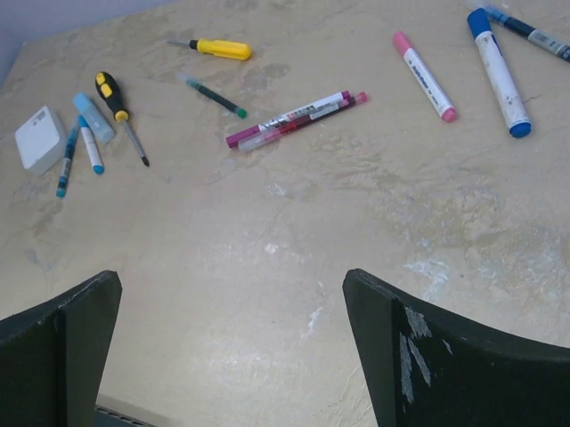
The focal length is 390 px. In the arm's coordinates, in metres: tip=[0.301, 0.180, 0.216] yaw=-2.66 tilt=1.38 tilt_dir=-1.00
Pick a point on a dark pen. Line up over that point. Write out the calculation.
Dark pen: at (542, 36)
Going straight down, the gripper lands at: (340, 370)
Gap right in the image ≈ 0.218 m
Gap up in the image ≈ 0.255 m
Image right, in the arm's axes = (cos(yaw), sin(yaw)) = (cos(-2.66), sin(-2.66)) = (-0.886, -0.463)
Image up, in the arm's axes = (-sin(yaw), cos(yaw)) = (0.463, -0.886)
Move = gap right × image right + gap up × image up = 0.218 × (-0.886, -0.463) + 0.255 × (0.463, -0.886) = (-0.075, -0.327) m
New position = tip + move = (0.301, 0.180) + (-0.075, -0.327) = (0.226, -0.147) m
Length of the move = √((-0.075)² + (-0.327)²) = 0.335 m
Lined up already (within 0.02 m)? 0.335 ≥ 0.02, so no
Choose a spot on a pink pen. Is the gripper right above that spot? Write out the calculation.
Pink pen: at (426, 76)
Going straight down, the gripper lands at: (340, 370)
Gap right in the image ≈ 0.122 m
Gap up in the image ≈ 0.249 m
Image right, in the arm's axes = (cos(yaw), sin(yaw)) = (cos(-2.66), sin(-2.66)) = (-0.886, -0.463)
Image up, in the arm's axes = (-sin(yaw), cos(yaw)) = (0.463, -0.886)
Move = gap right × image right + gap up × image up = 0.122 × (-0.886, -0.463) + 0.249 × (0.463, -0.886) = (0.007, -0.277) m
New position = tip + move = (0.301, 0.180) + (0.007, -0.277) = (0.308, -0.097) m
Length of the move = √(0.007² + (-0.277)²) = 0.277 m
Lined up (within 0.02 m)? 0.277 ≥ 0.02, so no
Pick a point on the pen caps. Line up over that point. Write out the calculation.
Pen caps: at (403, 42)
Going straight down, the gripper lands at: (340, 370)
Gap right in the image ≈ 0.113 m
Gap up in the image ≈ 0.303 m
Image right, in the arm's axes = (cos(yaw), sin(yaw)) = (cos(-2.66), sin(-2.66)) = (-0.886, -0.463)
Image up, in the arm's axes = (-sin(yaw), cos(yaw)) = (0.463, -0.886)
Move = gap right × image right + gap up × image up = 0.113 × (-0.886, -0.463) + 0.303 × (0.463, -0.886) = (0.040, -0.321) m
New position = tip + move = (0.301, 0.180) + (0.040, -0.321) = (0.341, -0.141) m
Length of the move = √(0.040² + (-0.321)²) = 0.323 m
Lined up already (within 0.02 m)? 0.323 ≥ 0.02, so no
